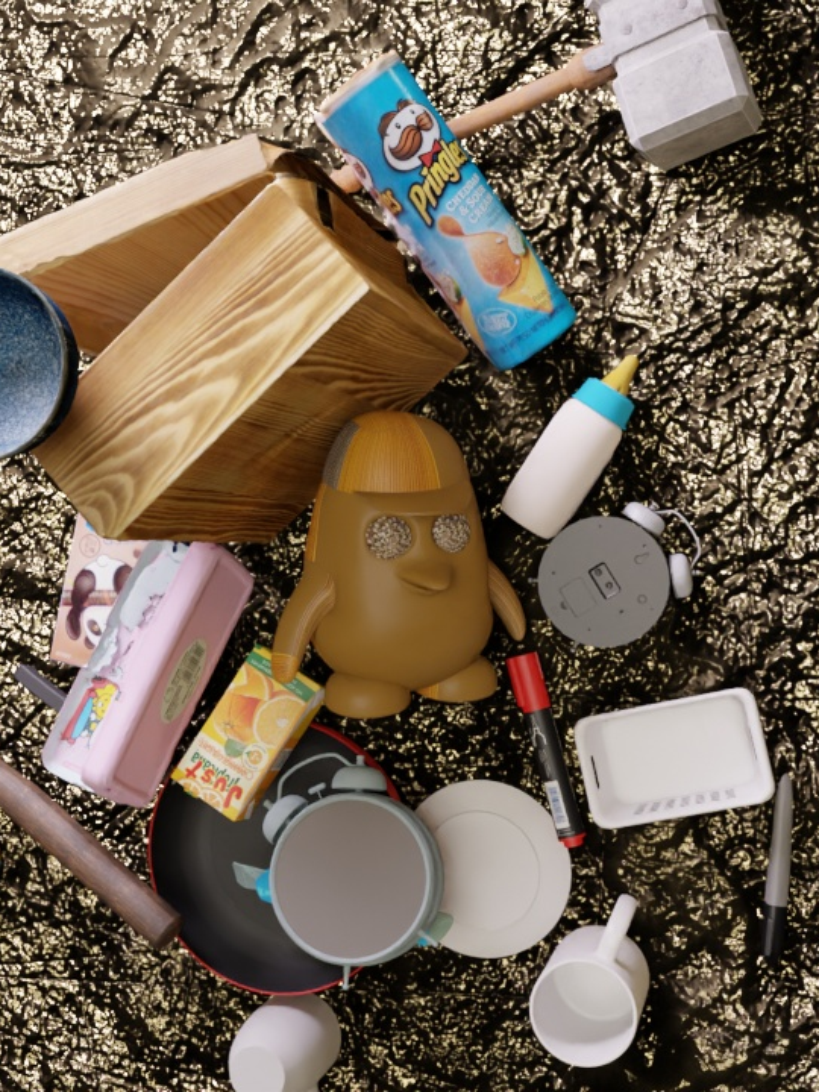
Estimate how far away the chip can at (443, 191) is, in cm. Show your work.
Opposite edges: (352, 80), (542, 349)
Physical size across the line of sight ≈ 23.6 cm
Size in pixels = √((542 - 352)² + (349 - 80)²) = 329 px
Focal length ≈ 1390 px
Depth = focal length × physical size / size in pixels = 1390 × 23.6 / 329 = 99.7 cm
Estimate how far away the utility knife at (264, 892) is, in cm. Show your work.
Opposite edges: (234, 878), (447, 932)
Physical size across the line of sight ≈ 16.2 cm
Size in pixels = √((447 - 234)² + (932 - 878)²) = 220 px
Depth = focal length × physical size / size in pixels = 1390 × 16.2 / 220 = 102.4 cm
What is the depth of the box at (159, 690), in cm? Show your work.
Opposite edges: (208, 542), (89, 791)
Physical size across the line of sight ≈ 20.7 cm
Size in pixels = √((208 - 89)² + (791 - 542)²) = 276 px
Depth = focal length × physical size / size in pixels = 1390 × 20.7 / 276 = 104.2 cm
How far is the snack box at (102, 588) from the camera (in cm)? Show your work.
Opposite edges: (118, 540), (82, 667)
Physical size across the line of sight ≈ 10.6 cm
Size in pixels = √((118 - 82)² + (667 - 540)²) = 132 px
Depth = focal length × physical size / size in pixels = 1390 × 10.6 / 132 = 111.6 cm
